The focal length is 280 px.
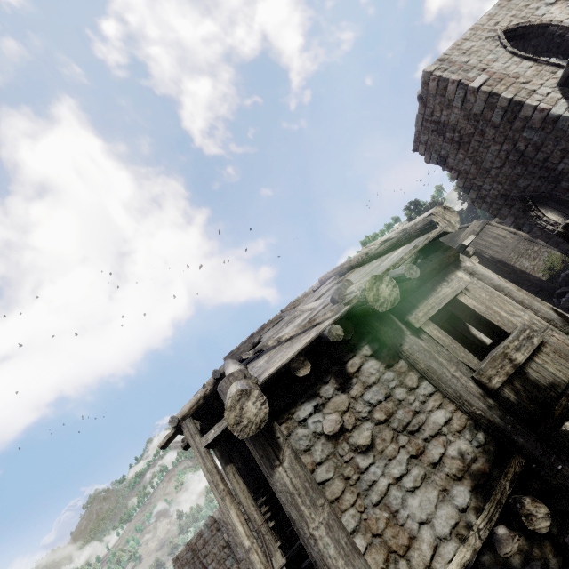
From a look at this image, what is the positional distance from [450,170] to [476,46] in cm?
497

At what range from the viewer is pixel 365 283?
4.29 metres

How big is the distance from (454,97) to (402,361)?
41.7 ft

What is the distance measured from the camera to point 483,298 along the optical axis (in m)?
5.00

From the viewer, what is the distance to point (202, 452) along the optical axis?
8.42 m

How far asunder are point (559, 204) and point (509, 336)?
42.4 ft

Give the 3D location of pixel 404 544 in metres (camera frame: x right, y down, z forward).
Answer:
(1.36, 2.93, 3.21)

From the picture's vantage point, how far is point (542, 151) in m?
10.8

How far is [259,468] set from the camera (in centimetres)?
1193

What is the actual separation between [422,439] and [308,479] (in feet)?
5.28

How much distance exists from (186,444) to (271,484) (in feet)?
28.9

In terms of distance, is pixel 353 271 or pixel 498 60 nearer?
pixel 353 271

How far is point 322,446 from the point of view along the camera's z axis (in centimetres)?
389

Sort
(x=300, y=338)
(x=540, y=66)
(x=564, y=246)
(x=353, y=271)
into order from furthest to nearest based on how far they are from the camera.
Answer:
(x=564, y=246)
(x=540, y=66)
(x=353, y=271)
(x=300, y=338)

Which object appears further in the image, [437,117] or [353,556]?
[437,117]

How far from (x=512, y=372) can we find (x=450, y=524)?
2262mm

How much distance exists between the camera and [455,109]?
12180 millimetres

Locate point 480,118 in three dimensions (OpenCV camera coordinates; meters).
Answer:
(8.03, -6.79, 11.66)

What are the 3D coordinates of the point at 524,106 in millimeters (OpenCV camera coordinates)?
(8539, -6329, 10102)

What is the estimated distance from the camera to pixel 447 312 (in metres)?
6.21

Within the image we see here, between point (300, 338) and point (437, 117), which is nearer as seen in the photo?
point (300, 338)

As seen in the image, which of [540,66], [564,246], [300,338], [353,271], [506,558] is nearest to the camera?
[506,558]

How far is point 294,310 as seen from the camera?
28.2 ft
